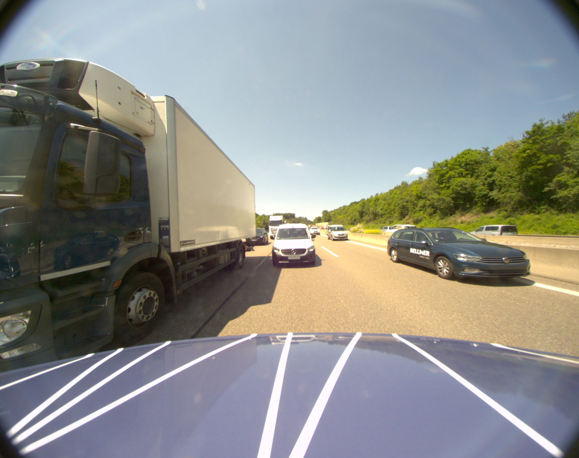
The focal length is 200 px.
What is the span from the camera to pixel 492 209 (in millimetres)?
38866

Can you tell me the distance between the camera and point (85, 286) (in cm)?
221

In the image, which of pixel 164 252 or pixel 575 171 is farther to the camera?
pixel 575 171

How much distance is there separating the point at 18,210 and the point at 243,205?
682 centimetres

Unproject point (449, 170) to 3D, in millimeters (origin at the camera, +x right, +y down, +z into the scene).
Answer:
(38754, -14685, 49726)

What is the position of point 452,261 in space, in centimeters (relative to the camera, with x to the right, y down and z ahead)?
(459, 84, 575)

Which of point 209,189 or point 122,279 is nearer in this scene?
point 122,279

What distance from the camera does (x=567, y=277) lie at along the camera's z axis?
16.4 ft

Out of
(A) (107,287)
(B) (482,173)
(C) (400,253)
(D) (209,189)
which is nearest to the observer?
(A) (107,287)

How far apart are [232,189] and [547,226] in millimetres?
39919

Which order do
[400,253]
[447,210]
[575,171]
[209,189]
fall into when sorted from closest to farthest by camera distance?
[209,189] → [400,253] → [575,171] → [447,210]

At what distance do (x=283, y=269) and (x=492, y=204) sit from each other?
5196 centimetres

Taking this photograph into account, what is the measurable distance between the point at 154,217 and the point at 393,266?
8444 mm

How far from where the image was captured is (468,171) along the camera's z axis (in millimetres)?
47812

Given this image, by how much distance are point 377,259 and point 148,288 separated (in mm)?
9494

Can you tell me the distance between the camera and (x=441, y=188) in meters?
50.5

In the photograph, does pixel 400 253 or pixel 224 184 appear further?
pixel 400 253

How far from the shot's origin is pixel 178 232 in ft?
12.4

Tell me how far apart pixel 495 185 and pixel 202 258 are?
2041 inches

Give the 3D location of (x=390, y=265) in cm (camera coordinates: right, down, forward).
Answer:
(417, 141, 852)

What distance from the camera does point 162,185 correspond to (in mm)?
3563

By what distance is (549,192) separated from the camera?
29.6 metres

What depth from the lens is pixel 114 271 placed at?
2.51 meters
